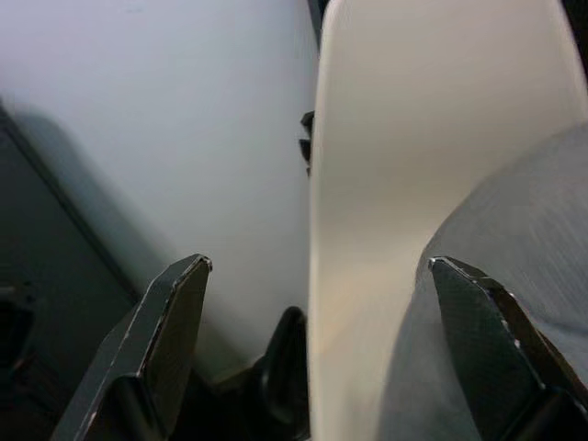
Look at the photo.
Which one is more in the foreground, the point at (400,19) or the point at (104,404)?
The point at (104,404).
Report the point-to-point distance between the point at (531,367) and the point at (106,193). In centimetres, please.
56.2 cm.
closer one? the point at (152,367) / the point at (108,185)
The point at (152,367).
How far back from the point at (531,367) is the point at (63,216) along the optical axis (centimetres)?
45.5 cm.
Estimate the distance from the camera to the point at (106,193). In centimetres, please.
53.0 cm.
